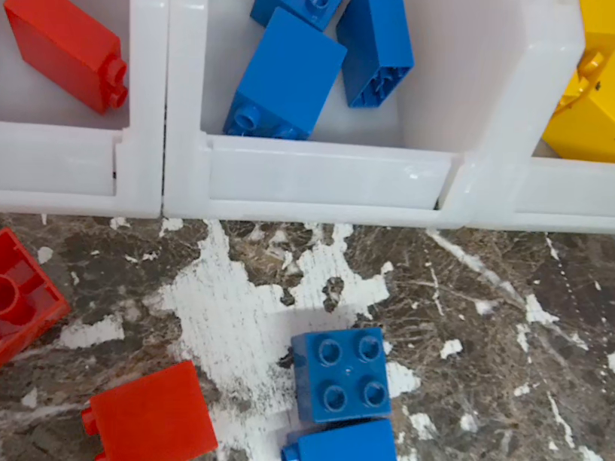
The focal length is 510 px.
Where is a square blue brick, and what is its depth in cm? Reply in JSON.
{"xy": [293, 67], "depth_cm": 19.2}
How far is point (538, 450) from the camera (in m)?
0.226
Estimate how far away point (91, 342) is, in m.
0.197
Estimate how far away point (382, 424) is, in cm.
19.7
